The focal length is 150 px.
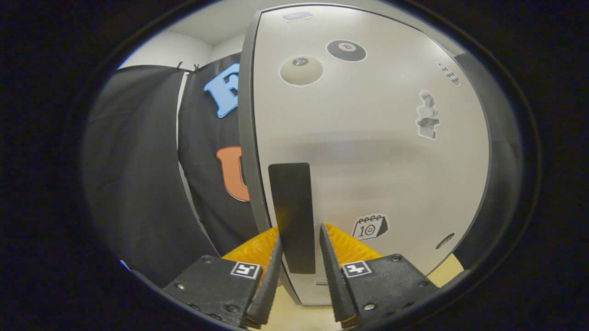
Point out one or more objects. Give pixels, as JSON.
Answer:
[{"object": "calendar sticker", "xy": [370, 227]}, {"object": "pale ball sticker", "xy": [301, 70]}, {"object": "dark upright handle", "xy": [292, 216]}, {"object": "black eight-ball sticker", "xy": [347, 50]}, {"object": "shoe cabinet door", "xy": [368, 152]}, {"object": "small figure sticker", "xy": [427, 115]}]

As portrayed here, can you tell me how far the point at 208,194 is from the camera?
0.640 metres

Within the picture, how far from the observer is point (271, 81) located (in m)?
0.137
